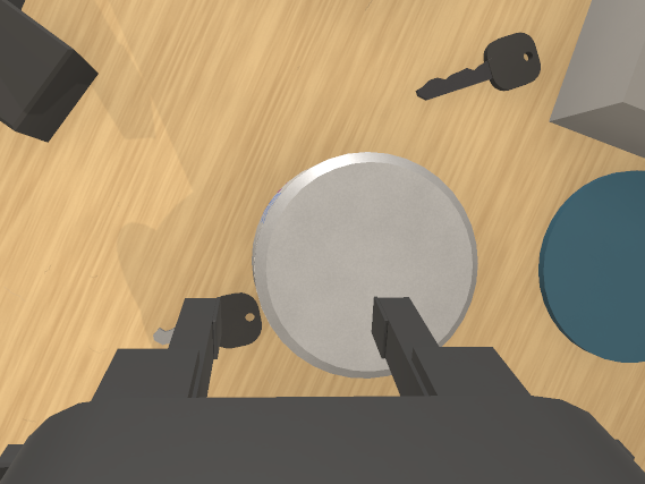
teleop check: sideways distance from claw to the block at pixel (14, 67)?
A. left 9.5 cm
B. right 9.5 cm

A. left 9.5 cm

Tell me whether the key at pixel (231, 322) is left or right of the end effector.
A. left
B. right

A. left

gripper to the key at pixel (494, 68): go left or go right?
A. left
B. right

B. right

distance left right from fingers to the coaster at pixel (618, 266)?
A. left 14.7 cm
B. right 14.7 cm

B. right 14.7 cm

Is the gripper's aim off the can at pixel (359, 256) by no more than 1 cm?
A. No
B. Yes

A. No

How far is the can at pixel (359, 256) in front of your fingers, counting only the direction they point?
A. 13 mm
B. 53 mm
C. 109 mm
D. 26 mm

D. 26 mm

